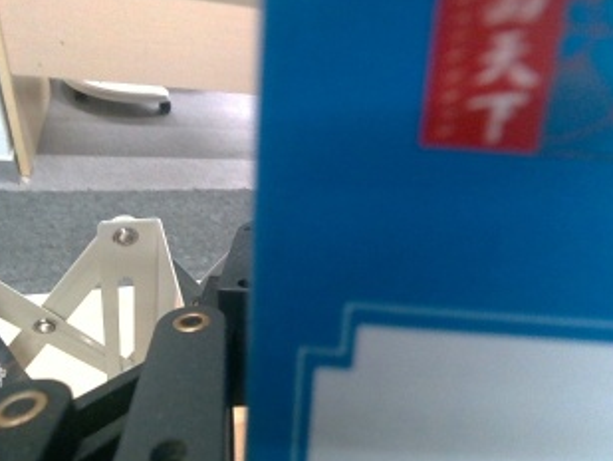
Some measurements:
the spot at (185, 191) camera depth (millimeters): 1463
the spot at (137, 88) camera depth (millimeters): 1702
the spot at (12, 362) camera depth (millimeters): 173
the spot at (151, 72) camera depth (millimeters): 1267
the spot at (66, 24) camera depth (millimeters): 1110
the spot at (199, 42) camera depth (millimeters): 1246
